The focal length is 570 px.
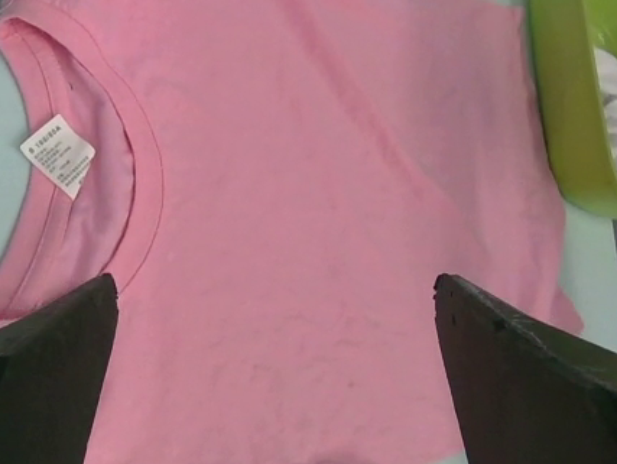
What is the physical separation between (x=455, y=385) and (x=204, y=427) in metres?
0.243

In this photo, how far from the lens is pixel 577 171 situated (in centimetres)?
67.4

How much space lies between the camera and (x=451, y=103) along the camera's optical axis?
58.5 centimetres

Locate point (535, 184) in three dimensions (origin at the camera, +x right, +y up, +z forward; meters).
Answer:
(0.263, 0.056, 0.668)

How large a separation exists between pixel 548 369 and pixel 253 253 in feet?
1.009

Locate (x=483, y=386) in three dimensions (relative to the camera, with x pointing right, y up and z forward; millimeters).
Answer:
(35, -31, 117)

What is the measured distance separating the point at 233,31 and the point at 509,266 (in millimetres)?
371

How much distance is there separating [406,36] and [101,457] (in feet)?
1.488

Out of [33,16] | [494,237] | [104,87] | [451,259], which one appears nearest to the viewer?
[33,16]

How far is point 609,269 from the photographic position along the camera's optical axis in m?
0.765

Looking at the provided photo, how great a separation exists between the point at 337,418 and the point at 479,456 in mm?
304

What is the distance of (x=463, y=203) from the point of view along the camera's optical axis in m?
0.563

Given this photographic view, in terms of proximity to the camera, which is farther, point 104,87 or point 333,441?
point 333,441

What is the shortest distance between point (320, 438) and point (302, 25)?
1.050 ft

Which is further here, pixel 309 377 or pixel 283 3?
pixel 283 3

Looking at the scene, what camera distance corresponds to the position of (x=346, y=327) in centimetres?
43.3

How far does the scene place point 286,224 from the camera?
0.412 metres

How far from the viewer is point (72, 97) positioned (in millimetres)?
319

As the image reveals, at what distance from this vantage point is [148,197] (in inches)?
13.43

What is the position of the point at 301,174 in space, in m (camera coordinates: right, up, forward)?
(-0.006, 0.044, 0.429)

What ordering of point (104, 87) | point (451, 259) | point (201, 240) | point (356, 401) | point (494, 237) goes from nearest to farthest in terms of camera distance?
point (104, 87), point (201, 240), point (356, 401), point (451, 259), point (494, 237)

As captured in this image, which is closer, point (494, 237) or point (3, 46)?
point (3, 46)

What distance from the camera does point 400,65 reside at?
54.0 cm
